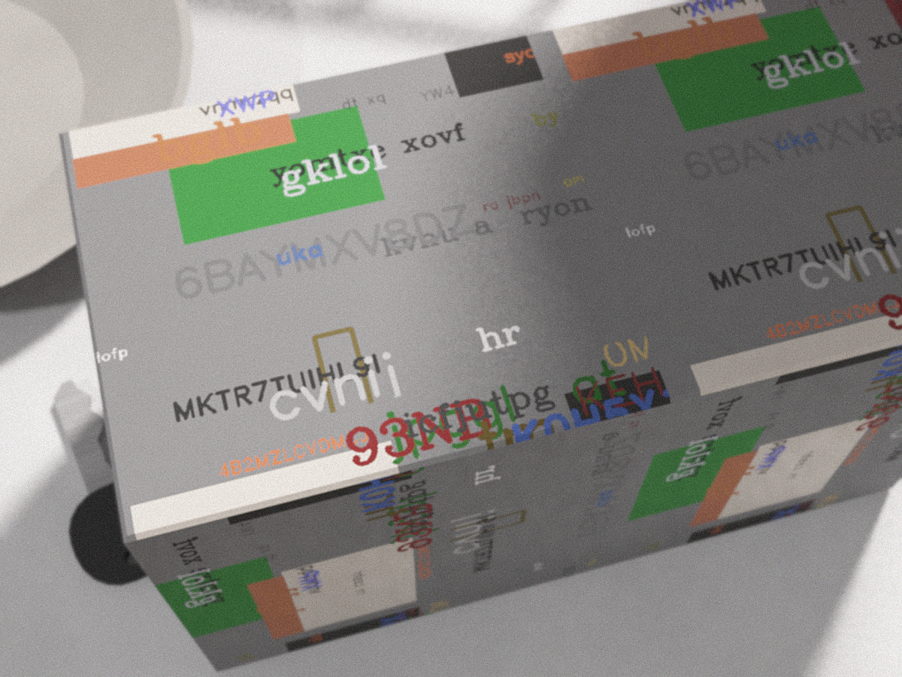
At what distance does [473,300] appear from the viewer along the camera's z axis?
208mm

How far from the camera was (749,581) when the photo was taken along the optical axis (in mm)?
278

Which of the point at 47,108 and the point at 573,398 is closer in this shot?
the point at 573,398

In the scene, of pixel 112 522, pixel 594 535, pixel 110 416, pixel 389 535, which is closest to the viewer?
pixel 110 416

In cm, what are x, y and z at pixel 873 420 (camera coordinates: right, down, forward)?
(8.2, 1.6, 23.8)

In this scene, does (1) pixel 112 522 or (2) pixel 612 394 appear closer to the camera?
(2) pixel 612 394

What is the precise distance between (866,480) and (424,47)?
17.1 cm

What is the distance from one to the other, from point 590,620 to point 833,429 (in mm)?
73

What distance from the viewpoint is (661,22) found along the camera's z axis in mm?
237

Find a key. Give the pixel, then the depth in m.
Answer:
[100,504], 0.282 m

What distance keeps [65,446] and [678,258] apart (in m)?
0.16

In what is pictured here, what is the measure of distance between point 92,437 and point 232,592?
84 mm

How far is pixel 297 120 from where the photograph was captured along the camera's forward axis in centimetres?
22.5

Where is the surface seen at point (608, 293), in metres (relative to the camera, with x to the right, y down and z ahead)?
(0.027, -0.008, 0.209)

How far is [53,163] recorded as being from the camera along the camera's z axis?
1.067 feet

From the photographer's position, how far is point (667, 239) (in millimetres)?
214

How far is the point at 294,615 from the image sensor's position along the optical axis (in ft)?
0.81

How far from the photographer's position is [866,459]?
0.26 metres
